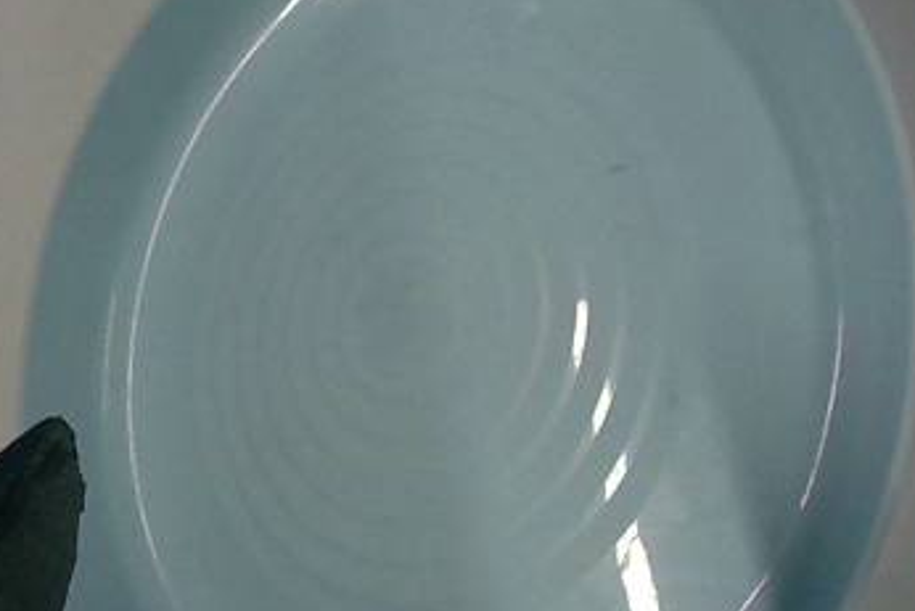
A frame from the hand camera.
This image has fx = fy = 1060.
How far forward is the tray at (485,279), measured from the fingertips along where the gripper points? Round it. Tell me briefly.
Looks like 8 centimetres.
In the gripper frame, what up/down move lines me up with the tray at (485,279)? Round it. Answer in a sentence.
Move the gripper 3 centimetres down.
